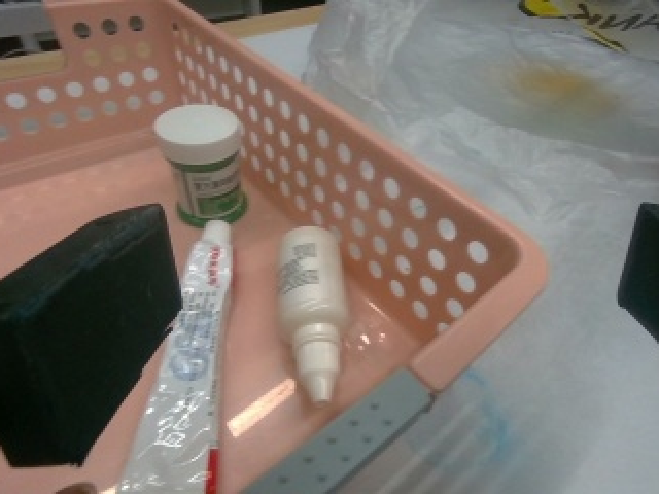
sensor-to-white-capped green jar distance	217 mm
sensor-to-small white dropper bottle distance	180 mm
sensor-to-toothpaste tube distance	175 mm
breadth of the small white dropper bottle	29 mm
